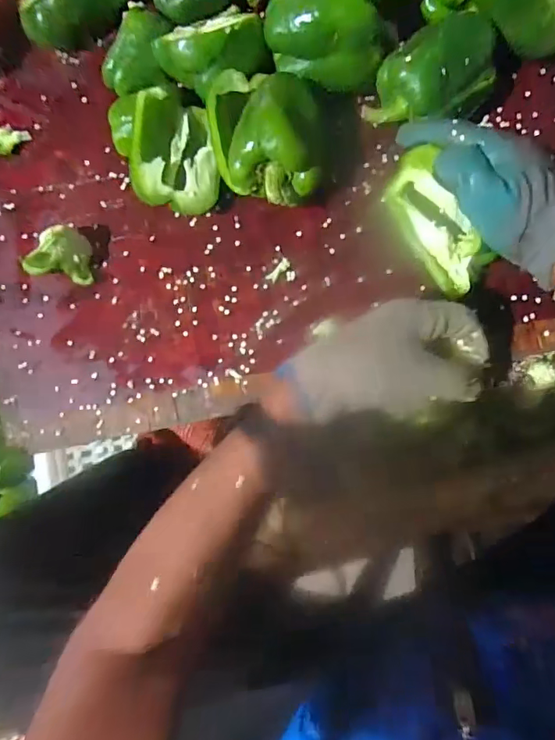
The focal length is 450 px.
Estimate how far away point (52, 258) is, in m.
0.389
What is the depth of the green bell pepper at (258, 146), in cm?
38.5
